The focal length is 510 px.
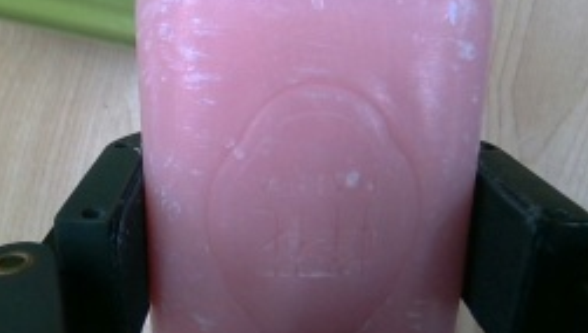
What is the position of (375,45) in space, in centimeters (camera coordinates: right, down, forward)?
(1.1, -1.7, 7.4)

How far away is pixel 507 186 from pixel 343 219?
25mm

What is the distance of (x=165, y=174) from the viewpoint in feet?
0.26

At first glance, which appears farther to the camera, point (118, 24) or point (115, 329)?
point (118, 24)

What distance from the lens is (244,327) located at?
0.275 feet

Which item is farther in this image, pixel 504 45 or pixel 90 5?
pixel 504 45

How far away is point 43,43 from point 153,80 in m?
0.11

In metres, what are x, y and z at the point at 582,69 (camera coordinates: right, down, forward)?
(0.089, -0.030, 0.165)

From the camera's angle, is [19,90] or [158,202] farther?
[19,90]

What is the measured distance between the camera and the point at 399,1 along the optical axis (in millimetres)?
73

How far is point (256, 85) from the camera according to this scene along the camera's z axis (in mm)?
74

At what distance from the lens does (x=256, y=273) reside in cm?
8.1

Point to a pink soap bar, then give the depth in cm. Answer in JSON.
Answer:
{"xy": [312, 181], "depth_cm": 7.8}

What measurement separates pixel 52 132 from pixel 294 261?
121 millimetres

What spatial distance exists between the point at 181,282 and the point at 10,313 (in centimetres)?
2.9

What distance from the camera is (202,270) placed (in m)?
0.08

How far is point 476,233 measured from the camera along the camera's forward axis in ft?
0.28

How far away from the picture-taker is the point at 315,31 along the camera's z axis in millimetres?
73
